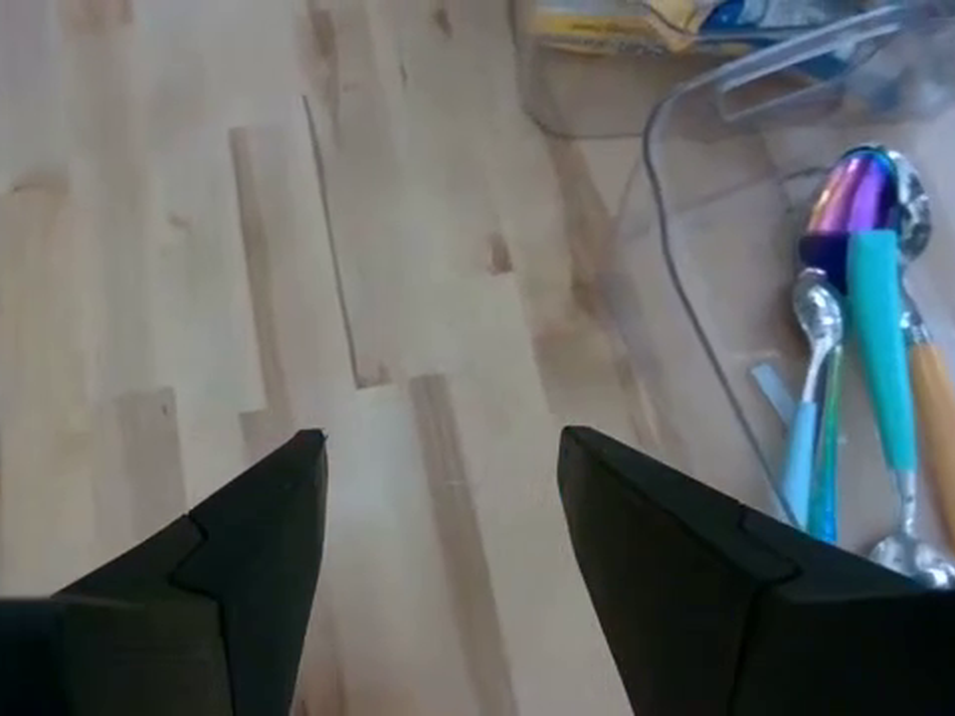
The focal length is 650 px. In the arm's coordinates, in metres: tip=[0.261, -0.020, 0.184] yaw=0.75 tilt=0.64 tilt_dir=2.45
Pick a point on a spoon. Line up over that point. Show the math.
Spoon: at (818, 307)
Where the gripper would land: (456, 511)
Error right in the picture: about 0.170 m
Error up in the picture: about 0.092 m
Picture right, in the arm's axes = (cos(yaw), sin(yaw)) = (cos(0.75), sin(0.75)) = (0.732, 0.682)
Picture up, in the arm's axes = (-sin(yaw), cos(yaw)) = (-0.682, 0.732)
Move = error right * picture right + error up * picture up = 0.170 * (0.732, 0.682) + 0.092 * (-0.682, 0.732) = (0.062, 0.183) m
Target = tip + move = (0.261, -0.020) + (0.062, 0.183) = (0.323, 0.163) m
Distance to move = sqrt(0.062^2 + 0.183^2) = 0.193 m
Already lined up (within 0.02 m)? 0.193 >= 0.02, so no
